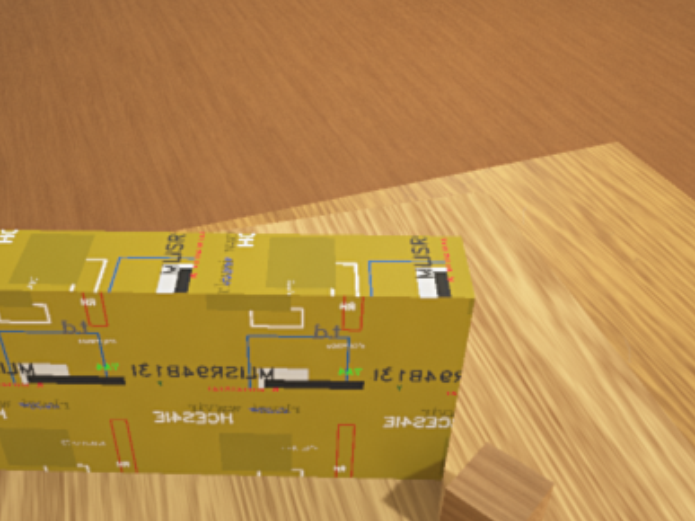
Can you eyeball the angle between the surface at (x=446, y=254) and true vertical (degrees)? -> 90°.
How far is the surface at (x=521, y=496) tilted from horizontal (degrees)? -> 0°.
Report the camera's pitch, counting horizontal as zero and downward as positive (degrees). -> 39°.
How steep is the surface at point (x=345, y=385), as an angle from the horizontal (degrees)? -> 90°.
